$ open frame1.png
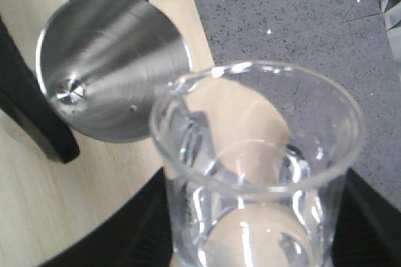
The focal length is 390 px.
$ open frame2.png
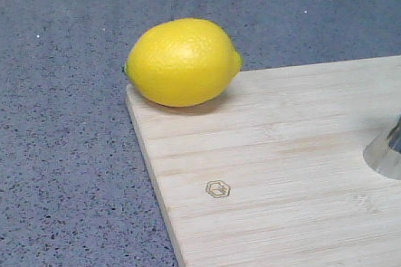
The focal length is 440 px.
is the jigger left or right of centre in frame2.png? Right
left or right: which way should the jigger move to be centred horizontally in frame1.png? Right
